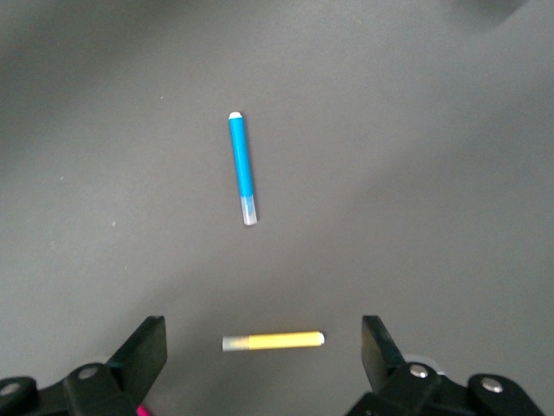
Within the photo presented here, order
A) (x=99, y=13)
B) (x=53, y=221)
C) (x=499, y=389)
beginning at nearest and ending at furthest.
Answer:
(x=499, y=389) → (x=99, y=13) → (x=53, y=221)

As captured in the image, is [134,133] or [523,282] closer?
[134,133]

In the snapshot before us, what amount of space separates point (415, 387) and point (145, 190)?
0.383m

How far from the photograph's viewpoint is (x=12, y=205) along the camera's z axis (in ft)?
1.355

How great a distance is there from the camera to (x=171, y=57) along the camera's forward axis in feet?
1.261

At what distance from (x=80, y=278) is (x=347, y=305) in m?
0.349

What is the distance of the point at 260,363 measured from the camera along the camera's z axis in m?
0.454

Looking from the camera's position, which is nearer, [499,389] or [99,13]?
[499,389]

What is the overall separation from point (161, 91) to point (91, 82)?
0.270 feet

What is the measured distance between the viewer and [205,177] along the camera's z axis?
16.12 inches

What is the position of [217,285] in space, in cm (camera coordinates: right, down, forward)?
(-8.0, 9.9, 43.4)

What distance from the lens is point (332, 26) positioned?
38.0 cm

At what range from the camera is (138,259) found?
42.7 cm

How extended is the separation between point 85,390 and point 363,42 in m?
0.407

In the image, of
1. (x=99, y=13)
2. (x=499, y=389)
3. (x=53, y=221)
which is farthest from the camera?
(x=53, y=221)

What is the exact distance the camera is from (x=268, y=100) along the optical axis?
0.394 meters

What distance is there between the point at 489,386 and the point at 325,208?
328 millimetres

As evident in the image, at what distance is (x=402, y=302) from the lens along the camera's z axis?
0.440 metres

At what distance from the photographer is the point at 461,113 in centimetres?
39.8

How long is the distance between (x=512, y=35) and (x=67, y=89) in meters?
0.521

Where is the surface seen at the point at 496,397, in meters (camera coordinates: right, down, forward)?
(0.059, 0.051, 0.090)

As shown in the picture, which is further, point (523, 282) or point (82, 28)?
point (523, 282)

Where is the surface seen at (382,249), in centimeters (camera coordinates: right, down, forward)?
(13.1, 5.1, 42.7)
